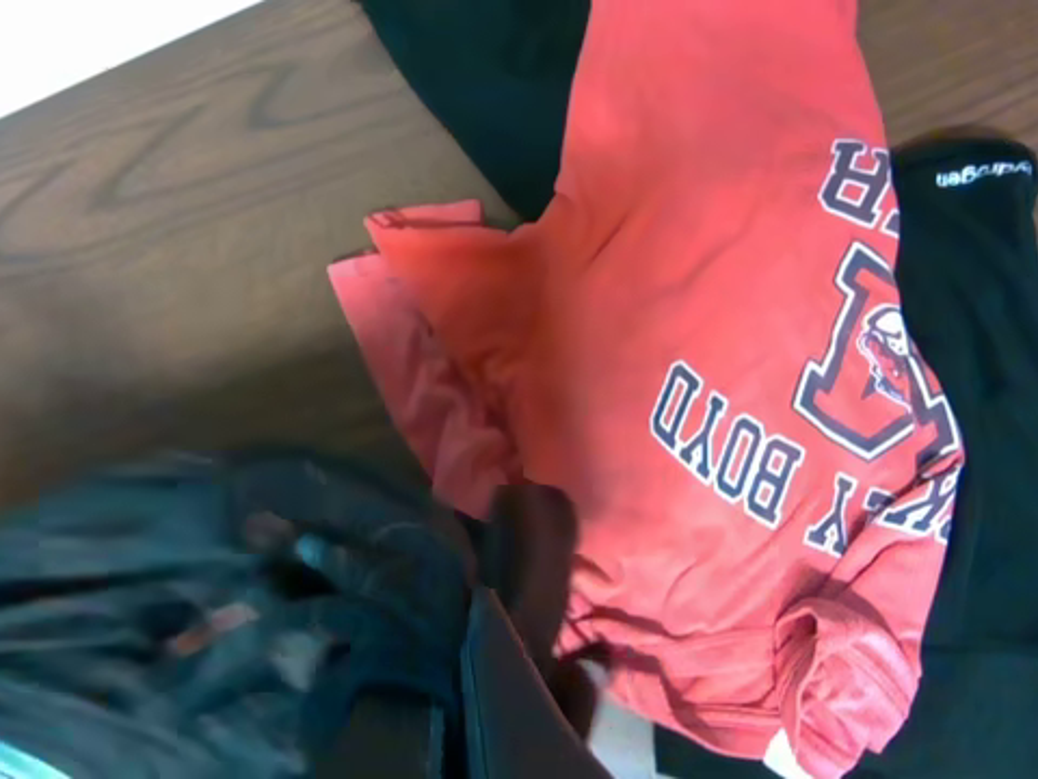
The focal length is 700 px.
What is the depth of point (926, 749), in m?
0.356
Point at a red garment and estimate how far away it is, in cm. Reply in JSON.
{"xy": [649, 355], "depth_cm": 40.4}
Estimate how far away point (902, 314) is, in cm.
38.3
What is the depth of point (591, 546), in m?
0.407
